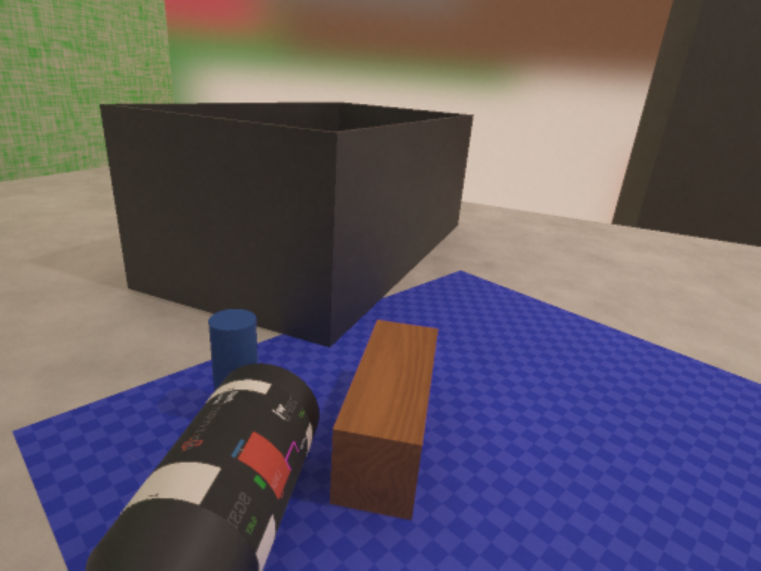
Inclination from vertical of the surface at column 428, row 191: 0°
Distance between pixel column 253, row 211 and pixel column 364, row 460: 7.9 inches
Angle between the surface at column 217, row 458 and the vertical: 81°
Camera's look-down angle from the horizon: 23°
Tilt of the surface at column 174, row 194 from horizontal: 90°
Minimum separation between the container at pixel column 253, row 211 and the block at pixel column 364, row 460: 1.9 inches
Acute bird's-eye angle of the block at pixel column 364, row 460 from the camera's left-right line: 80°
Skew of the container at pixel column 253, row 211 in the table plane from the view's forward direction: 21°
